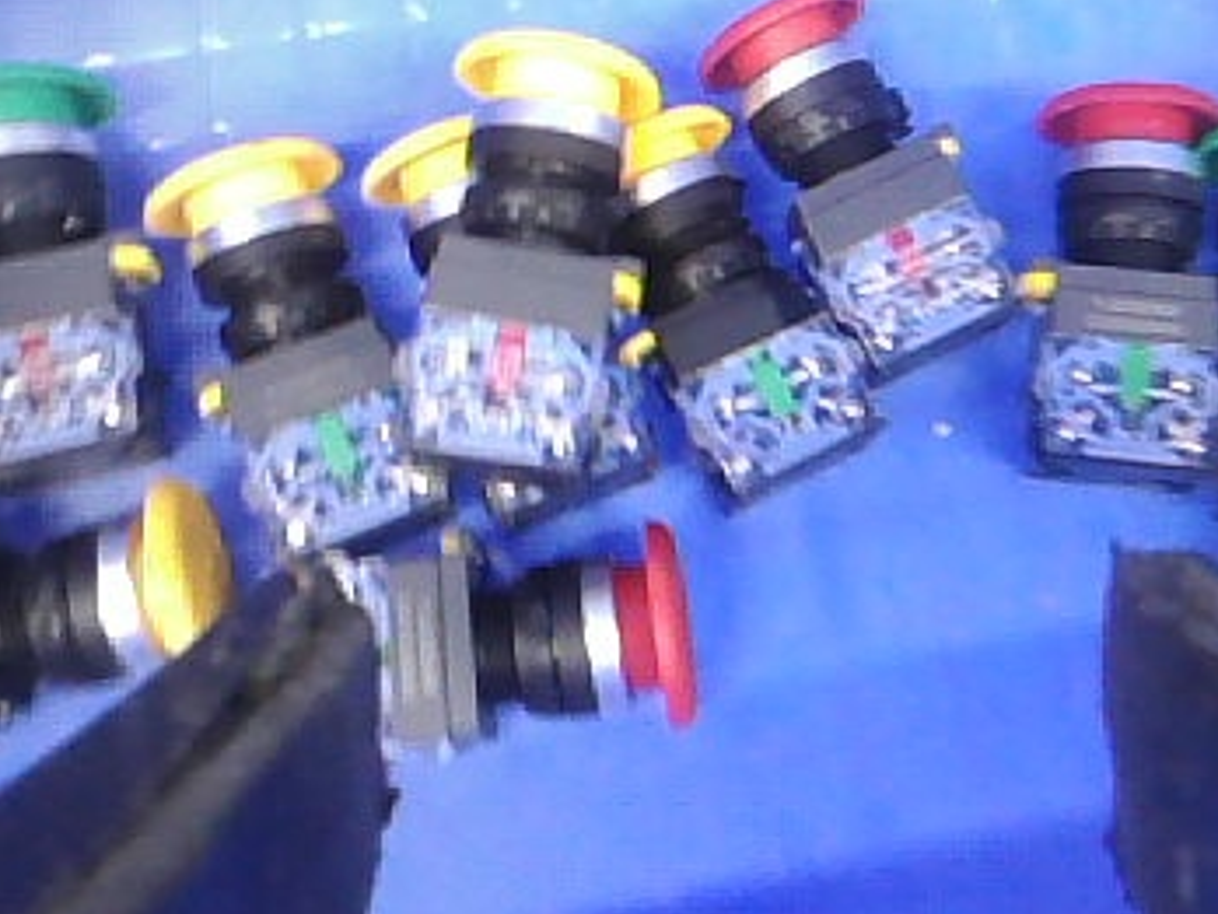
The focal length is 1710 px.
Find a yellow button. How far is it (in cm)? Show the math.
Location: (292, 166)
Edges: (145, 212), (331, 150)
Apparent size = sqrt((331 - 145)**2 + (212 - 150)**2) = 196 px
True size ~ 3.7 cm
Depth = focal length * true size / apparent size = 1710 * 3.7 / 196 = 32.3 cm
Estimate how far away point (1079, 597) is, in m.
0.341
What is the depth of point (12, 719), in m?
0.317
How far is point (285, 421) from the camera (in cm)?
31.7
